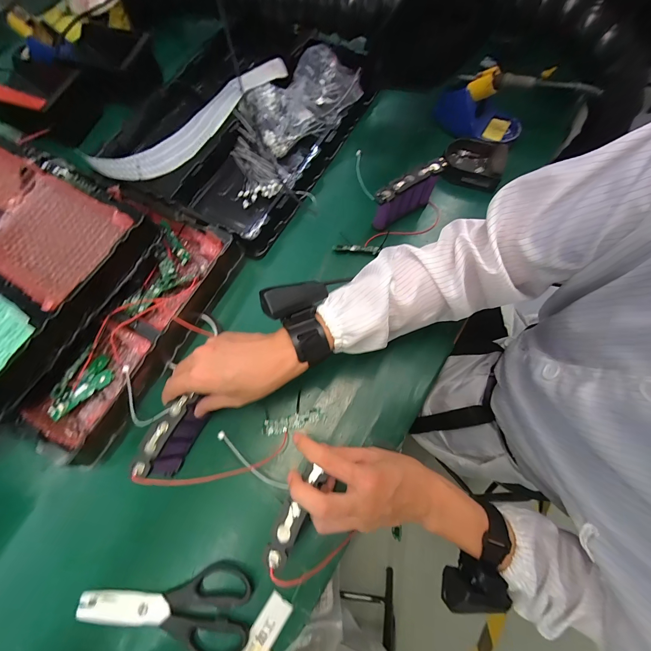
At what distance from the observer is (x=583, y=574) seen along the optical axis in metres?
0.294

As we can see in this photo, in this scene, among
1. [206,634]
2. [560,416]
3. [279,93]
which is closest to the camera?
[560,416]

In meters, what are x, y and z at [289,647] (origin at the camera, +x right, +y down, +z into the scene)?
(-0.038, 0.338, 0.311)

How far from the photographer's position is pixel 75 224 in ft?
1.451

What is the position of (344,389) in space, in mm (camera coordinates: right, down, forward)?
(26, 89, 409)

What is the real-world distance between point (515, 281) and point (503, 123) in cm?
43.3

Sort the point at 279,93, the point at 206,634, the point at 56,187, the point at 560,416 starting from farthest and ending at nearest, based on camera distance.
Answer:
1. the point at 279,93
2. the point at 56,187
3. the point at 206,634
4. the point at 560,416

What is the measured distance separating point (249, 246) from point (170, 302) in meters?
0.146

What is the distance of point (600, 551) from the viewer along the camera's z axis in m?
0.235

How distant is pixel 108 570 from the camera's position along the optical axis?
1.151ft

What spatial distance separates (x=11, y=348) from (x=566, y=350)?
647 mm

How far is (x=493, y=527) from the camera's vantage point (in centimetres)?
30.9

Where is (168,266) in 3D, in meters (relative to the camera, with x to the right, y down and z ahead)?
(-0.240, -0.090, 0.453)

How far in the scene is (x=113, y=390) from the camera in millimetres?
391

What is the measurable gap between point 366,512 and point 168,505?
269mm

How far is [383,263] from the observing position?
31.4 centimetres

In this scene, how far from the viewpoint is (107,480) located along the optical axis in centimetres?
39.3

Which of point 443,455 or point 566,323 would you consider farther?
point 443,455

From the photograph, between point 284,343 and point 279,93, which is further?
point 279,93

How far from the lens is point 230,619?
1.071 feet

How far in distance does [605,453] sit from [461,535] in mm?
163

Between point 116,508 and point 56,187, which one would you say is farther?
point 56,187

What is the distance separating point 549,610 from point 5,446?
679 mm
